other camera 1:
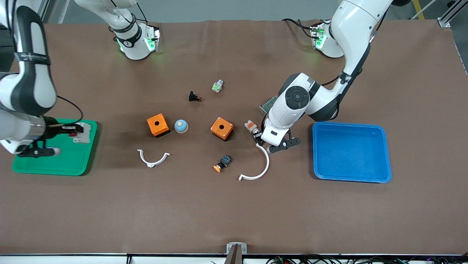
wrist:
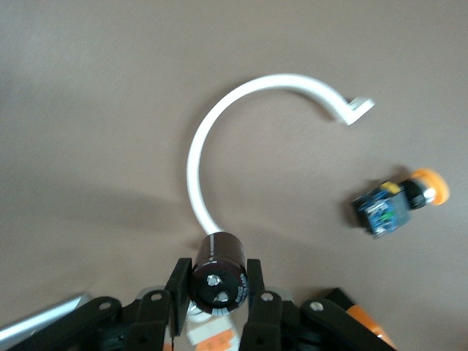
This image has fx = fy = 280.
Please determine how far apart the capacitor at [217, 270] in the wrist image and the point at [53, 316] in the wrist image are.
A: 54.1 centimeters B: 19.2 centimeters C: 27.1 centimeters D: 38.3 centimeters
B
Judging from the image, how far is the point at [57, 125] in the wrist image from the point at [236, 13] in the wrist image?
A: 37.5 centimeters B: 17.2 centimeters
B
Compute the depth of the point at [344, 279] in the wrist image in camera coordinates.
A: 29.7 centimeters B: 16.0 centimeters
A
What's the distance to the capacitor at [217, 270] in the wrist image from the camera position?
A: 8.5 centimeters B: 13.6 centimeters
B
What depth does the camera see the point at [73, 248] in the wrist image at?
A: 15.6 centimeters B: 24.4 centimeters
B
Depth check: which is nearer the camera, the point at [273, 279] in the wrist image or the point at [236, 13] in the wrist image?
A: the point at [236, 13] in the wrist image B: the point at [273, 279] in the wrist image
A
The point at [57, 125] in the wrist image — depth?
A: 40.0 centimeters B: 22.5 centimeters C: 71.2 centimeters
B
